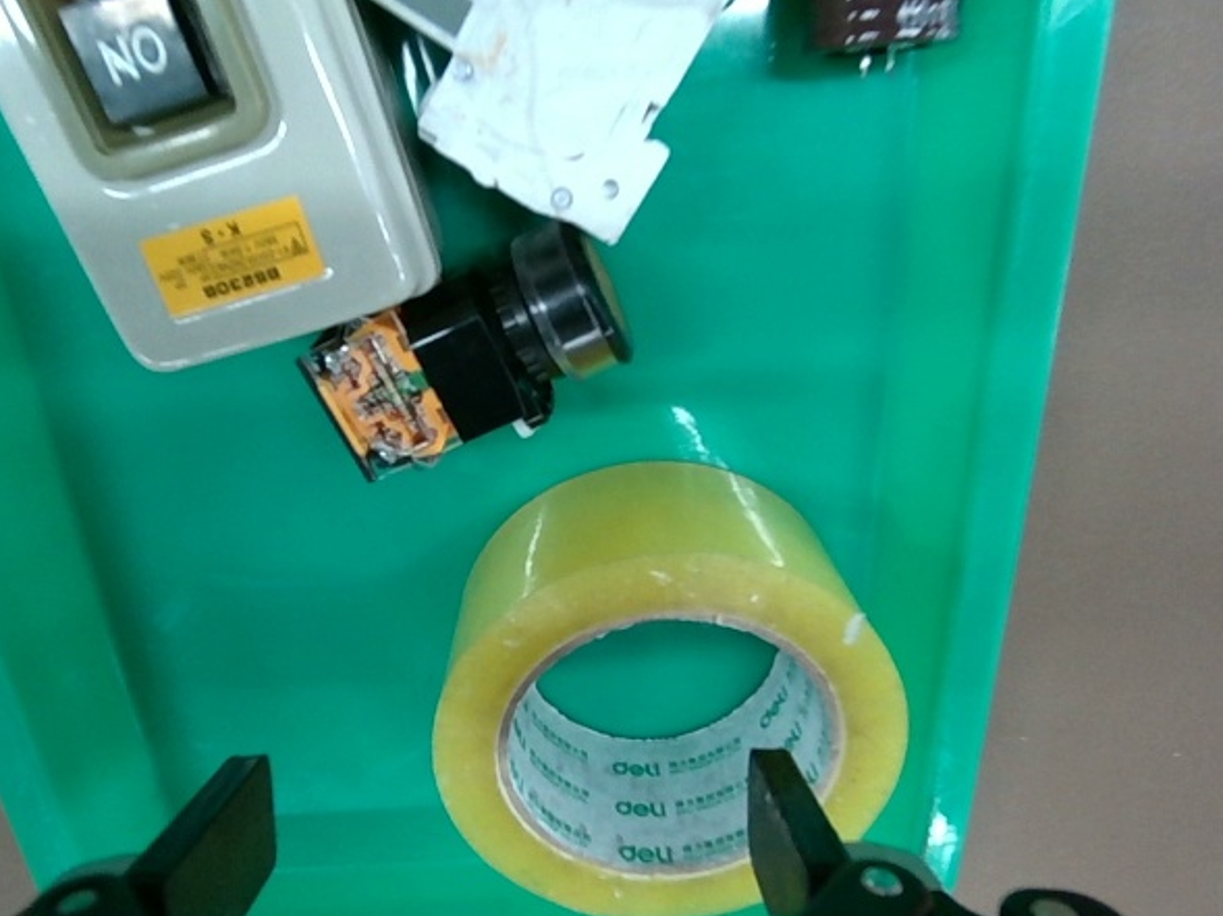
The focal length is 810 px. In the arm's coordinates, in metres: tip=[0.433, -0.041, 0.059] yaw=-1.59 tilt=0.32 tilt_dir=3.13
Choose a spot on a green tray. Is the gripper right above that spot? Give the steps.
Green tray: pixel (165, 578)
Where the gripper would land: (518, 706)
Offset right in the picture ≈ -0.099 m
Offset up in the picture ≈ 0.007 m
Picture right, in the arm's axes = (cos(yaw), sin(yaw)) = (cos(-1.59), sin(-1.59)) = (-0.019, -1.000)
Picture up, in the arm's axes = (-sin(yaw), cos(yaw)) = (1.000, -0.019)
Move = offset right × picture right + offset up × picture up = -0.099 × (-0.019, -1.000) + 0.007 × (1.000, -0.019) = (0.009, 0.099) m
Target = tip + move = (0.433, -0.041) + (0.009, 0.099) = (0.442, 0.058) m
Length of the move = √(0.009² + 0.099²) = 0.099 m
Lined up (within 0.02 m)? 0.099 ≥ 0.02, so no
